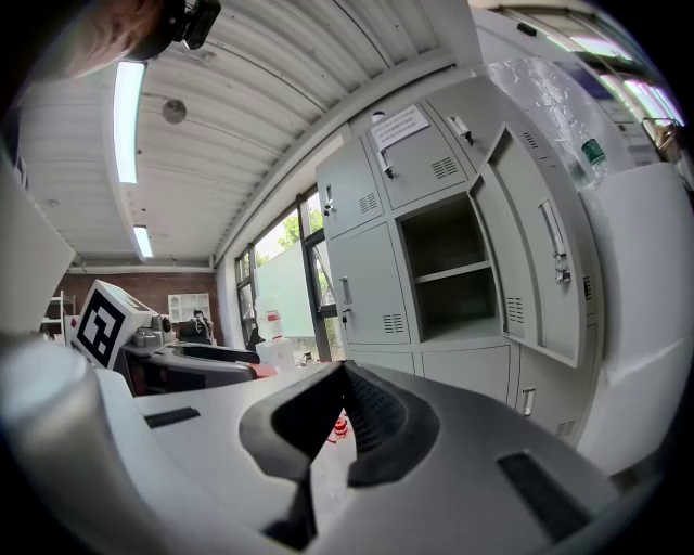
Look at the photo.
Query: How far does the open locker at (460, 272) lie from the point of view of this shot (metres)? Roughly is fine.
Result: The open locker at (460, 272) sits about 0.44 m away.
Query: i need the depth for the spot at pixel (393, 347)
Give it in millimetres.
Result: Estimated at 512 mm.
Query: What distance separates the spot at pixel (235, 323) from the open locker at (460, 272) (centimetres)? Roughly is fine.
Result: roughly 376 cm
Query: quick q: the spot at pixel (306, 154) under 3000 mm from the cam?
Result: Yep
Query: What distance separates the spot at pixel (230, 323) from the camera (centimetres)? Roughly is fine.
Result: Depth: 286 cm.
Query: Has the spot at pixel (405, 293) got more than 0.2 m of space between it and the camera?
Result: Yep
